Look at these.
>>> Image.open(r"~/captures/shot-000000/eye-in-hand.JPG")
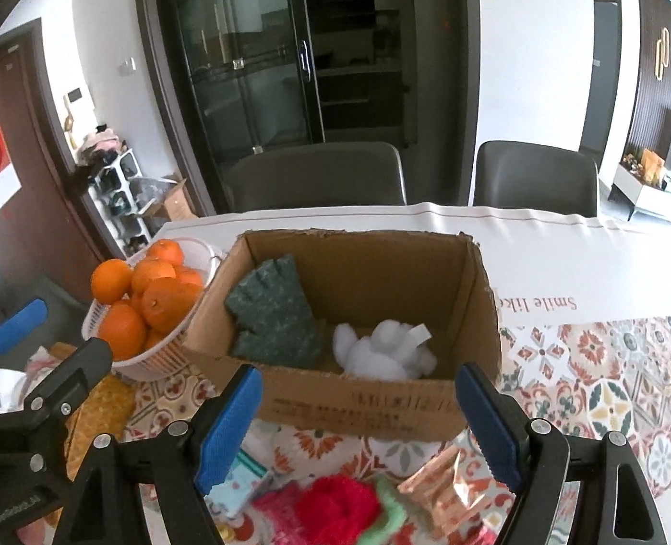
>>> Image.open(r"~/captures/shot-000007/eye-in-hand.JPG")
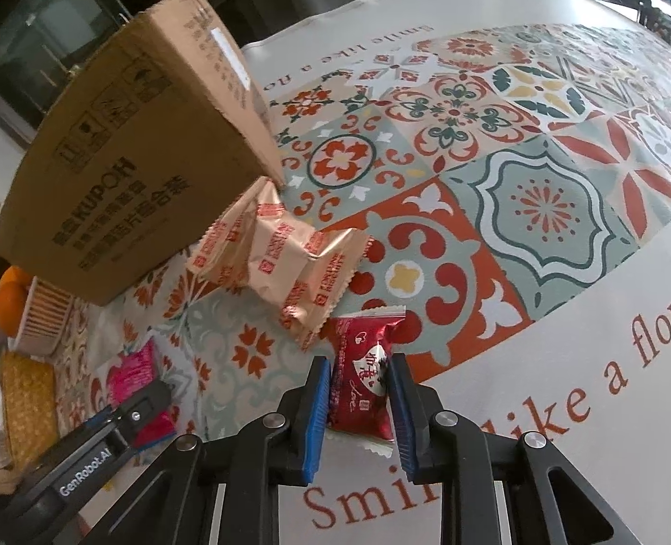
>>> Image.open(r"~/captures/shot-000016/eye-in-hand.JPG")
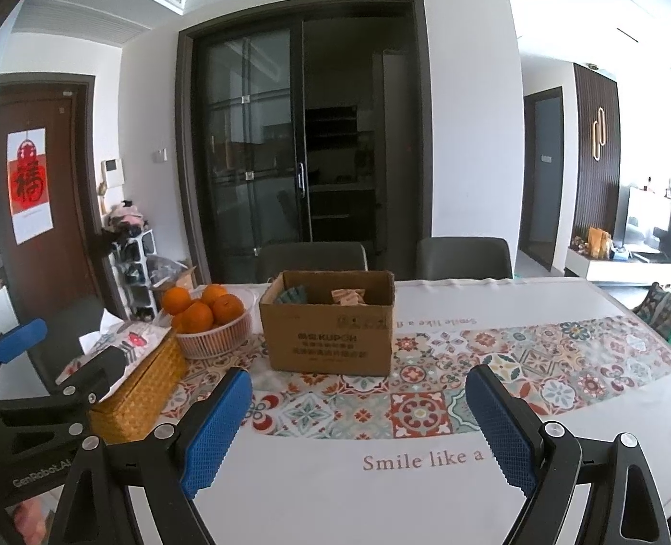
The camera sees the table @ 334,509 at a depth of 11.1 inches.
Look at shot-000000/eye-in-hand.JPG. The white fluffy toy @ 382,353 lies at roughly 10.8 inches from the camera.
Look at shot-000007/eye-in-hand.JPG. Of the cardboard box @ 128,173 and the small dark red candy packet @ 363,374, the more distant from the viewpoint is the cardboard box.
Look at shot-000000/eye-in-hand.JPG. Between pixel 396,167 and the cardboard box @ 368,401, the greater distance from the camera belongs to pixel 396,167.
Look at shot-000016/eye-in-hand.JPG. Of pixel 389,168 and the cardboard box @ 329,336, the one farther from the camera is pixel 389,168.
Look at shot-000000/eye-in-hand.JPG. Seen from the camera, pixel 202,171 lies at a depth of 62.3 inches.
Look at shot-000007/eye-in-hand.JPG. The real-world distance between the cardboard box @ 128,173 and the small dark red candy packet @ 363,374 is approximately 6.6 inches.
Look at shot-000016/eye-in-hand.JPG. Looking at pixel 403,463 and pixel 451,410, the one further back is pixel 451,410.
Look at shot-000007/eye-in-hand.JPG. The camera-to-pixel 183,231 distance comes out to 7.7 inches.
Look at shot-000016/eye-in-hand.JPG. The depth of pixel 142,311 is 72.7 inches.
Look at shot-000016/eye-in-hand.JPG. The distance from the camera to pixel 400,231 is 75.4 inches.
